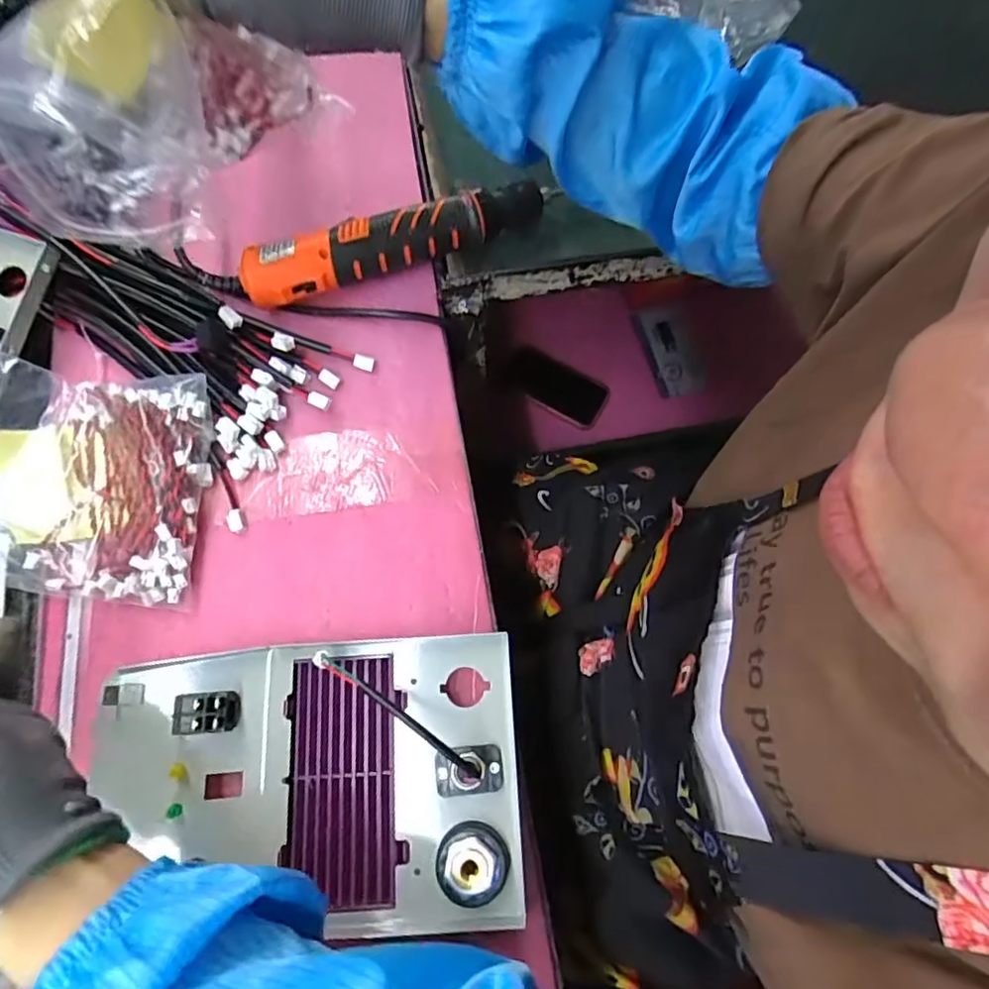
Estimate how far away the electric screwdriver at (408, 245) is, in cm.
43.0
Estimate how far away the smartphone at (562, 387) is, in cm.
84.2
